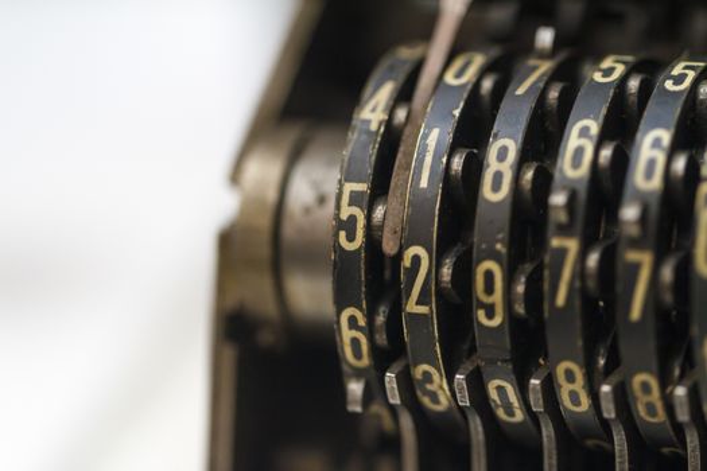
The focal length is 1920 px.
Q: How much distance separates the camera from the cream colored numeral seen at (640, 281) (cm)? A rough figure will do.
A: 15 centimetres
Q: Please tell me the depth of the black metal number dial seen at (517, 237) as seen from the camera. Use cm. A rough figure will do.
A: 16 centimetres
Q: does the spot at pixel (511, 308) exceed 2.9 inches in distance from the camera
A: yep
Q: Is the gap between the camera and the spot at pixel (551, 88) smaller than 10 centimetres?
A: nope
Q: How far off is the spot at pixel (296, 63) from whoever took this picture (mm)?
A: 204 millimetres
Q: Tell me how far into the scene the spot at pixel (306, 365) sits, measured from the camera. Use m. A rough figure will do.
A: 0.20 metres
